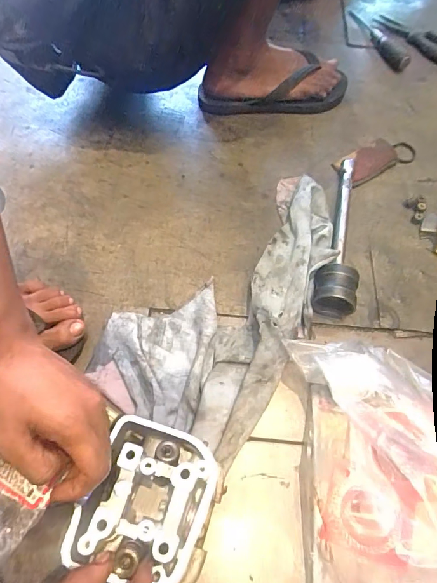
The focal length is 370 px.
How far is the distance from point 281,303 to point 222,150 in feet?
0.941

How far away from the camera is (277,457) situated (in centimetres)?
39.9

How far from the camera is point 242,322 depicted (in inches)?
18.09

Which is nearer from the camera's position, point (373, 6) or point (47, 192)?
point (47, 192)

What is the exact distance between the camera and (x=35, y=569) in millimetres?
351

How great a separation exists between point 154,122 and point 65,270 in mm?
302

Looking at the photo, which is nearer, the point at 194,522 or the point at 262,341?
the point at 194,522

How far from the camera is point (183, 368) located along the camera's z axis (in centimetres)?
43.7

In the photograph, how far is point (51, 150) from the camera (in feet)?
1.940

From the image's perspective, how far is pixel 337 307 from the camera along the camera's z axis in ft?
1.439

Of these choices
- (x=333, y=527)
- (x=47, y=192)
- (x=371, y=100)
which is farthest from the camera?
(x=371, y=100)

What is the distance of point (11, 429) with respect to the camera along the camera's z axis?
9.83 inches

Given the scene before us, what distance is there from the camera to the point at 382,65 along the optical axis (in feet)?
2.185

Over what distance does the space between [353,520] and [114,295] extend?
36.1cm

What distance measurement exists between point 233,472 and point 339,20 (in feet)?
2.677

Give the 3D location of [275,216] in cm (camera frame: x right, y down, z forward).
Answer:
(8.1, -10.6, 52.8)

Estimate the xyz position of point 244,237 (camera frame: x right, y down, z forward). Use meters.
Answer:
(0.036, -0.074, 0.513)

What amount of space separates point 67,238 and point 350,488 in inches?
18.11

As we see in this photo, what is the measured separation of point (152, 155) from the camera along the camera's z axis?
1.936 ft

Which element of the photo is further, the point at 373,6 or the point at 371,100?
the point at 373,6

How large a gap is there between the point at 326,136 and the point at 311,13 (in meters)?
0.314

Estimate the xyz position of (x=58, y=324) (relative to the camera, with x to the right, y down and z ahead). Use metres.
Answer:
(-0.182, 0.038, 0.423)

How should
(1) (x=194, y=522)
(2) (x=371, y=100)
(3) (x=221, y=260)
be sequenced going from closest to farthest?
(1) (x=194, y=522), (3) (x=221, y=260), (2) (x=371, y=100)
